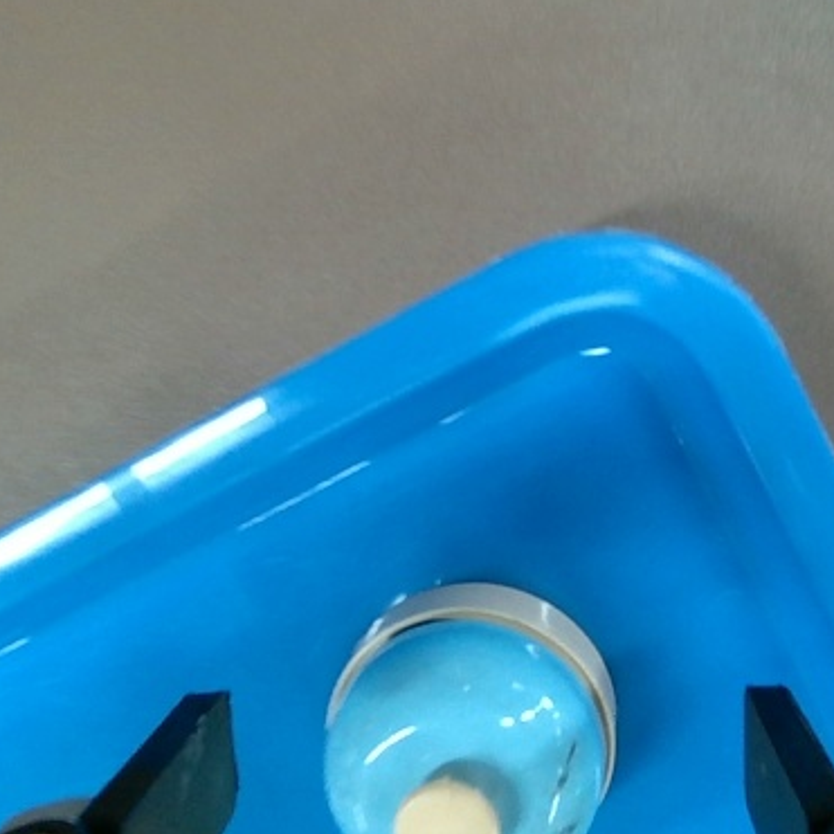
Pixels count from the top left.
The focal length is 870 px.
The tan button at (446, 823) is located 2.3 centimeters from the end effector's fingertips.
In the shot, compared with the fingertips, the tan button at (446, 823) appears lower.
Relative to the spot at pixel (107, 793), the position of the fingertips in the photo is higher.
